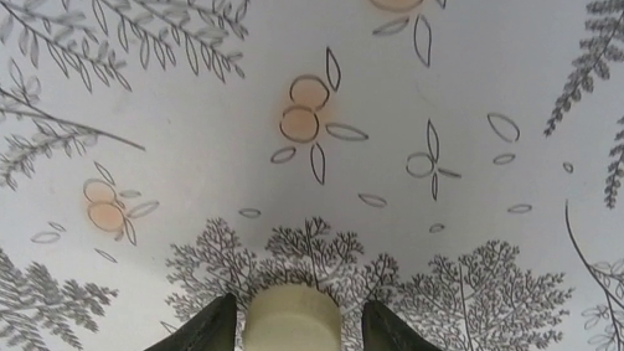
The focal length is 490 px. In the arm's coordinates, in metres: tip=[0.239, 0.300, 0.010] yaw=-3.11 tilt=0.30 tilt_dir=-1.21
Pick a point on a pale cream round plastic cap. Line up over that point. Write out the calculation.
Pale cream round plastic cap: pixel (292, 331)
Spot straight below the gripper: (298, 308)
Gap right in the image ~ -0.001 m
Gap up in the image ~ -0.001 m
Image right, in the arm's axes = (cos(yaw), sin(yaw)) = (cos(-3.11), sin(-3.11)) = (-1.000, -0.032)
Image up, in the arm's axes = (-sin(yaw), cos(yaw)) = (0.032, -1.000)
Move = gap right * image right + gap up * image up = -0.001 * (-1.000, -0.032) + (-0.001) * (0.032, -1.000) = (0.001, 0.001) m
Target = tip + move = (0.239, 0.300) + (0.001, 0.001) = (0.240, 0.301) m
Distance to move = sqrt(0.001**2 + 0.001**2) = 0.001 m
Lined up before moving (within 0.02 m)? 0.001 < 0.02, so yes
